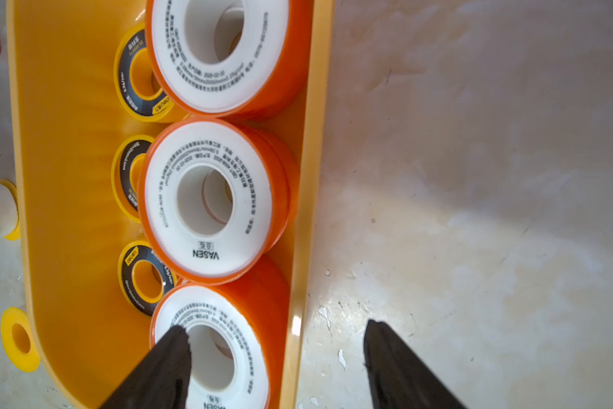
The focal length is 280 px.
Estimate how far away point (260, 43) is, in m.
0.112
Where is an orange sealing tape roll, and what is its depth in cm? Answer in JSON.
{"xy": [250, 200], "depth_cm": 12.3}
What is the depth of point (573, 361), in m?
0.129
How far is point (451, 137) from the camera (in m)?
0.135
